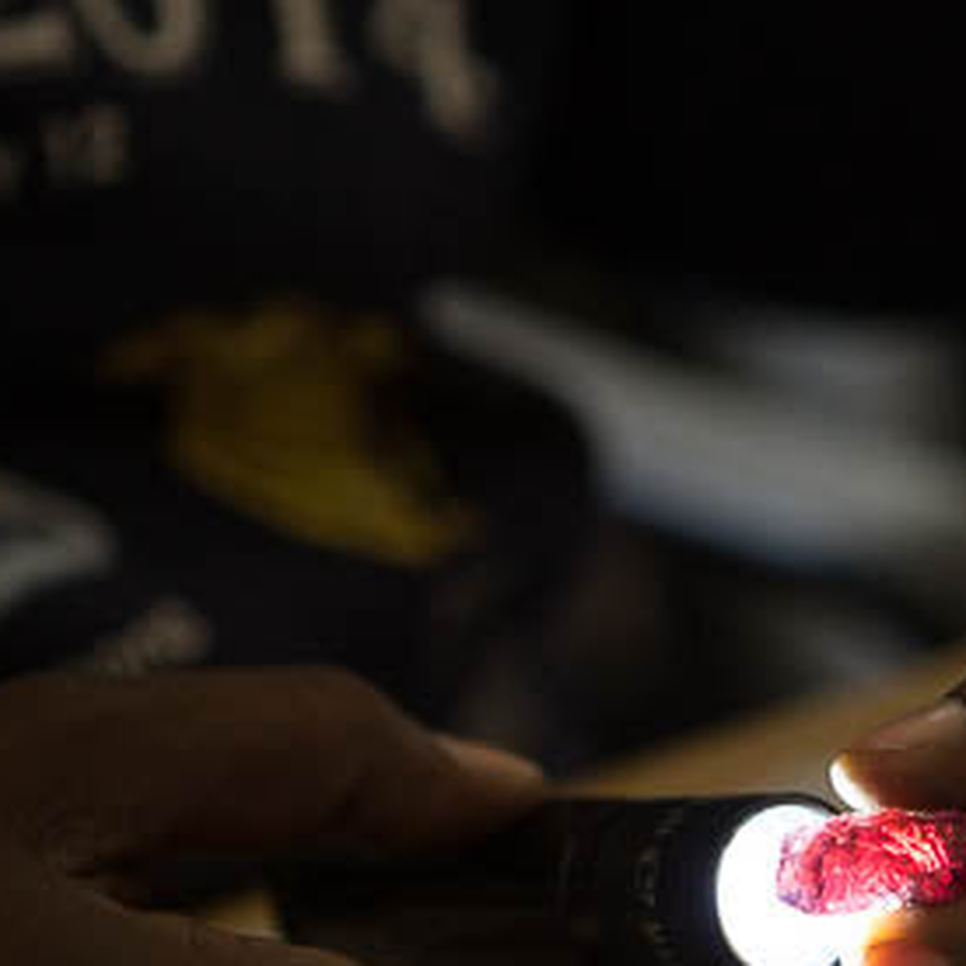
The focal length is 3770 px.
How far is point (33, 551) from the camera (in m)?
0.631
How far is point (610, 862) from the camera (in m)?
0.481
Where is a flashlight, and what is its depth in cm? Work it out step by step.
Pixel: (586, 901)
Edges: (278, 915), (845, 922)
Size in pixels = √((845 − 278)² + (922 − 915)²) = 567 px
True size ≈ 7.3 cm
Depth = focal length × true size / size in pixels = 3770 × 7.3 / 567 = 48.5 cm
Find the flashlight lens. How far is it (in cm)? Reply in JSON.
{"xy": [764, 904], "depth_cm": 47.6}
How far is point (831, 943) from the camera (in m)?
0.481
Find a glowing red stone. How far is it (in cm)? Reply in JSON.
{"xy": [883, 859], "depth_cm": 47.6}
